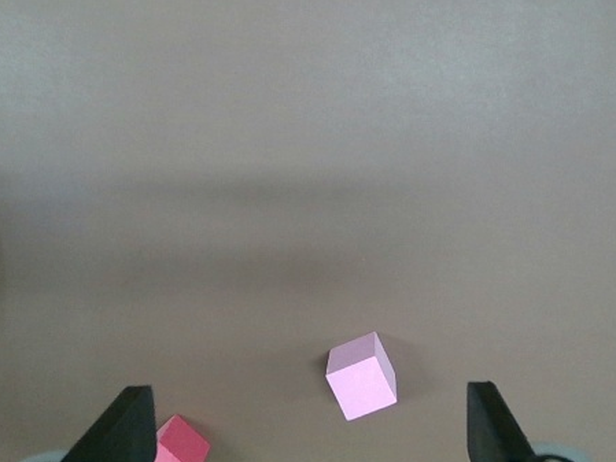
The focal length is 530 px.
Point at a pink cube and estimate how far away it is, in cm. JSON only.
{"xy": [361, 376], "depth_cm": 57.3}
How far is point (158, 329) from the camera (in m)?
0.64
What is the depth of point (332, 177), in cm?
60.2
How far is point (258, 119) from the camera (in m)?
0.59
